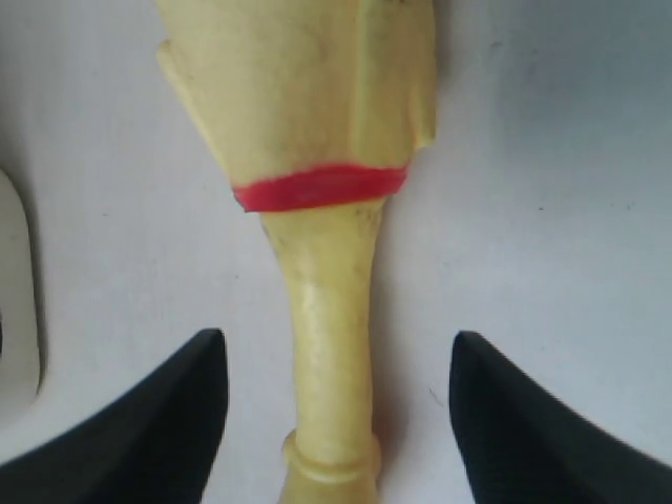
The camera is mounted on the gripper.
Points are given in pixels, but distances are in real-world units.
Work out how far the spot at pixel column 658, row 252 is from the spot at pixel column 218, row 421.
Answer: 5.2 in
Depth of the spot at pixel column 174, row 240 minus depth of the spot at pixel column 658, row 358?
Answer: 2.8 in
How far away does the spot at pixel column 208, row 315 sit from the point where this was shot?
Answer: 9.0 in
